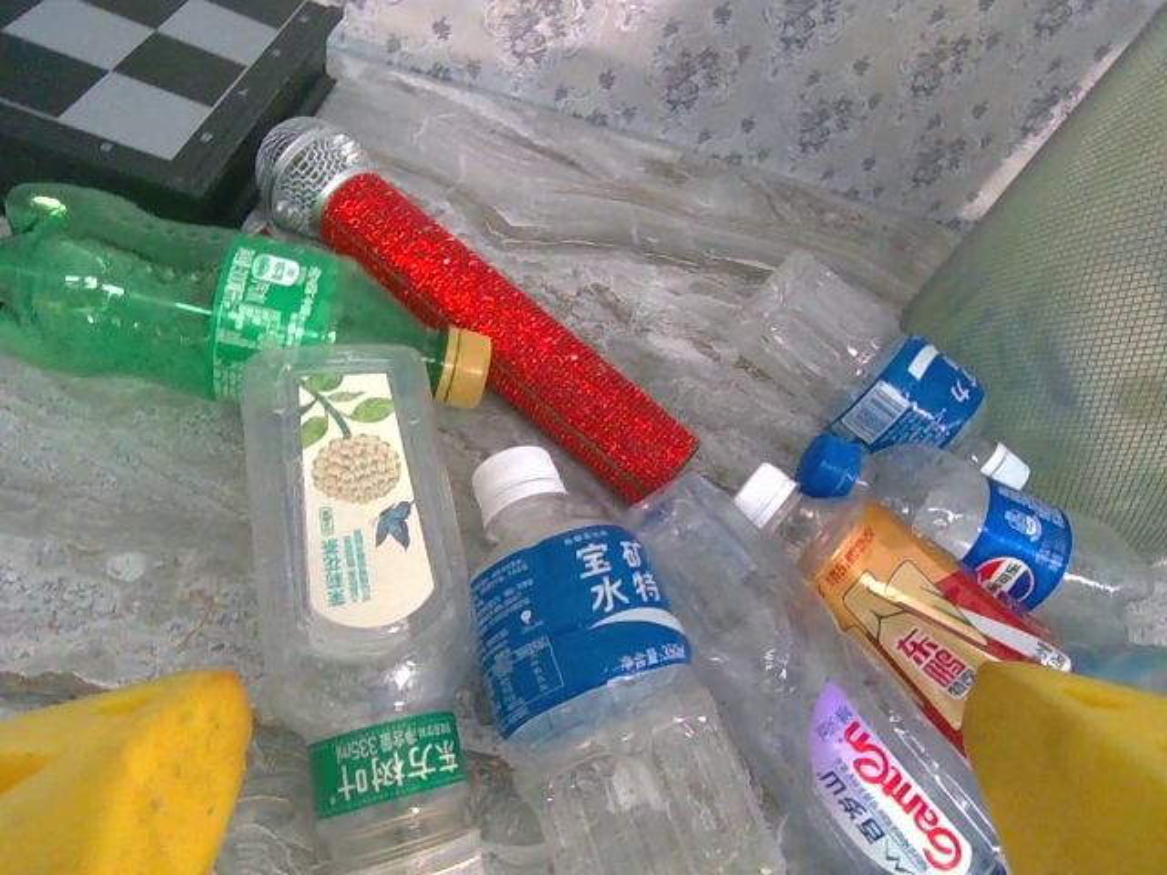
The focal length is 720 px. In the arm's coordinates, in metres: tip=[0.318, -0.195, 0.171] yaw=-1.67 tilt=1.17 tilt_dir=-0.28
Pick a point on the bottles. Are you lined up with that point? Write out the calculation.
Bottles: at (584, 638)
Where the gripper would land if lowered straight down: (424, 856)
Gap right in the picture: about 0.032 m
Gap up in the picture: about 0.052 m
Picture right, in the arm's axes = (cos(yaw), sin(yaw)) = (cos(-1.67), sin(-1.67)) = (-0.099, -0.995)
Picture up, in the arm's axes = (-sin(yaw), cos(yaw)) = (0.995, -0.099)
Move = gap right * picture right + gap up * picture up = 0.032 * (-0.099, -0.995) + 0.052 * (0.995, -0.099) = (0.049, -0.037) m
Target = tip + move = (0.318, -0.195) + (0.049, -0.037) = (0.367, -0.232) m
Distance to move = sqrt(0.049^2 + (-0.037)^2) = 0.061 m
Lined up (within 0.02 m)? 0.061 >= 0.02, so no
